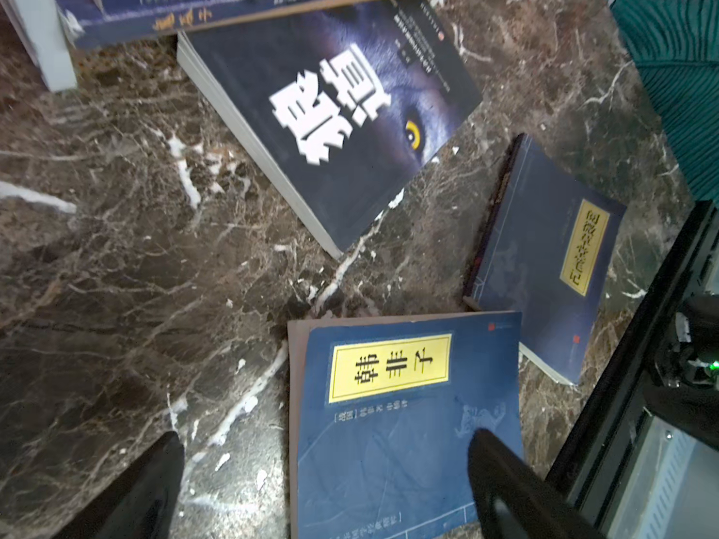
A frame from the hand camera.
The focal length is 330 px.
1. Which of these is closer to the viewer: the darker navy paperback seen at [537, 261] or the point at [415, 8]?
point at [415, 8]
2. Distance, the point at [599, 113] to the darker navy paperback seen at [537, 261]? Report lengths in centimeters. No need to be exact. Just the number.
28
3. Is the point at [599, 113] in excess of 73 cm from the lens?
Nope
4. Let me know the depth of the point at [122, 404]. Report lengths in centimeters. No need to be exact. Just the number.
14
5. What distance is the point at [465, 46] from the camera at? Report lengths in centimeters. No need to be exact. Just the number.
33
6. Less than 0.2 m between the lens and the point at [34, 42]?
Yep
